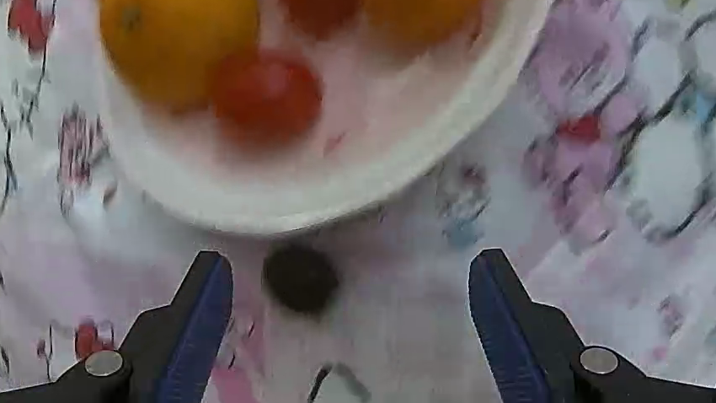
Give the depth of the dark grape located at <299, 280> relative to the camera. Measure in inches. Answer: 6.1in
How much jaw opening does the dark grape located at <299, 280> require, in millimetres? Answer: 26mm
